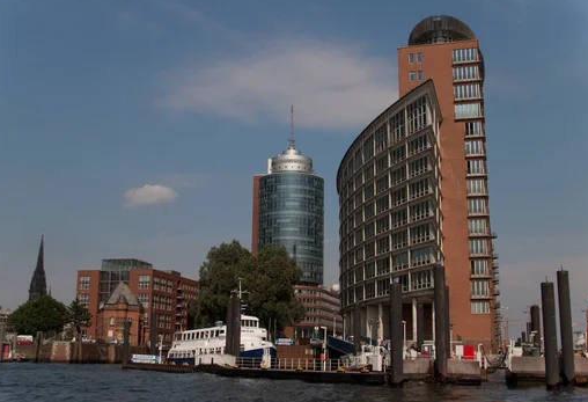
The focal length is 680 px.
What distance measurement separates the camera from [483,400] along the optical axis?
46151 millimetres

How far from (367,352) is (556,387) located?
19.9 meters

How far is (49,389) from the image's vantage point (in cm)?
5658

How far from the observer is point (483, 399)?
154ft

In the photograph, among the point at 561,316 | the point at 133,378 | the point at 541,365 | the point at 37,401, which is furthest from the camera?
the point at 133,378

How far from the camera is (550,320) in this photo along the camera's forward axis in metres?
54.4

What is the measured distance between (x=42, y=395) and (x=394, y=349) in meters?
27.2

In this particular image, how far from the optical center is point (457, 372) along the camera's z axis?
2314 inches

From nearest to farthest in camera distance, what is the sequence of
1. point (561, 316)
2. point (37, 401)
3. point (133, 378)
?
point (37, 401) < point (561, 316) < point (133, 378)

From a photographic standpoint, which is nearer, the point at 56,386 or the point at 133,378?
the point at 56,386

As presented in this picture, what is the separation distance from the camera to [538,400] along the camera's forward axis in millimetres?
47011

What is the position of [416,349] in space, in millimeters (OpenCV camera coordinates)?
(13388, 16255, 74826)

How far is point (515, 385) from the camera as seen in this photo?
6167 cm

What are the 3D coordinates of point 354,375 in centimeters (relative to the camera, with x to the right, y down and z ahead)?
(533, 1537, 5988)

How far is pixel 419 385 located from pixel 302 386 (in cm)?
991

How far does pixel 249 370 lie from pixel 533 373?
92.2 ft

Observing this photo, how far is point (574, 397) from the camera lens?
48.1 meters

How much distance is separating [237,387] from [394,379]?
13408 mm

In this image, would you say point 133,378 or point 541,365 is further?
point 133,378

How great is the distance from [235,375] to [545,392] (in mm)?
32635

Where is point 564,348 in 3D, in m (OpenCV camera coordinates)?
(21.57, 11.74, 54.68)

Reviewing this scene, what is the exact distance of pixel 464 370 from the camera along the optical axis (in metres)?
58.8

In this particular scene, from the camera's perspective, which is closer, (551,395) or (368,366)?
(551,395)
